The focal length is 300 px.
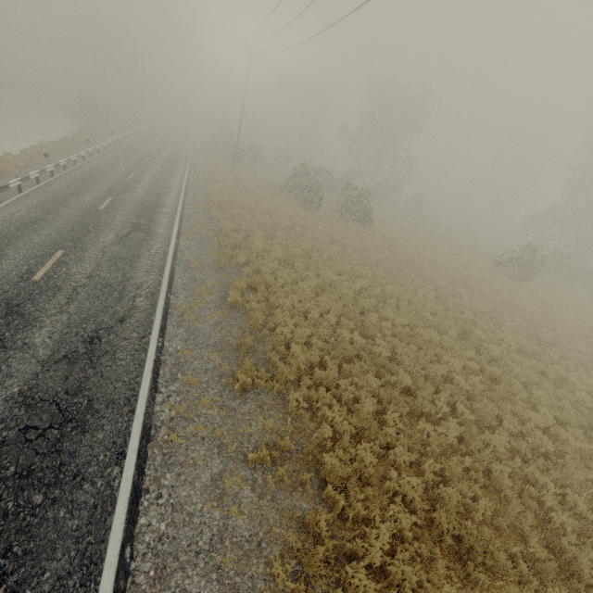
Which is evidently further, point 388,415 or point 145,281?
point 145,281

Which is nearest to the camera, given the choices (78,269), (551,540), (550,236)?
(551,540)

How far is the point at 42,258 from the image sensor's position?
10242 mm

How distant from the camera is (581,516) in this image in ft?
21.7

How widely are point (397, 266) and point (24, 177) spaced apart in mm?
20330

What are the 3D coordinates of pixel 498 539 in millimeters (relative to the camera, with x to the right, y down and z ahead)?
(4001, 4807, 5859)

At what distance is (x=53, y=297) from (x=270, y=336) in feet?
21.3

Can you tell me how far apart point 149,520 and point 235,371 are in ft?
12.3

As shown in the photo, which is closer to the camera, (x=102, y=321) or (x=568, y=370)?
(x=102, y=321)

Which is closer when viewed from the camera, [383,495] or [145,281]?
[383,495]

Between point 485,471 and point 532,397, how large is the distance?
4.78 m

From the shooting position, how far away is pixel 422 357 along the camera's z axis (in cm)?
1024

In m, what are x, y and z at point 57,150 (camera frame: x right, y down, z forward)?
(-18.51, -11.32, 23.00)

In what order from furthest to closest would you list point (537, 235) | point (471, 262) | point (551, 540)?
1. point (537, 235)
2. point (471, 262)
3. point (551, 540)

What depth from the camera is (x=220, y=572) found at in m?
4.61

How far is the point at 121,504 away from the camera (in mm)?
4918

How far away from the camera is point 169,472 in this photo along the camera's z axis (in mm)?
5641

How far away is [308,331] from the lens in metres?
10.3

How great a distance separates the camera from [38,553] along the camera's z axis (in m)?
4.17
